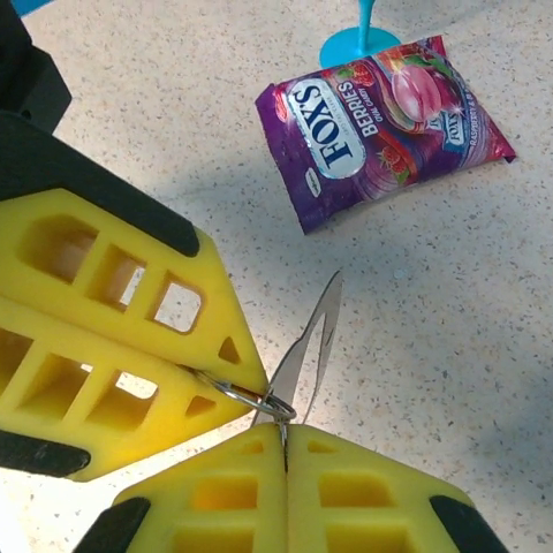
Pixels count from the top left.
1. What does the snack packet measure across?
6.0 inches
2. So how far away from us is the snack packet in this picture?
12.7 inches
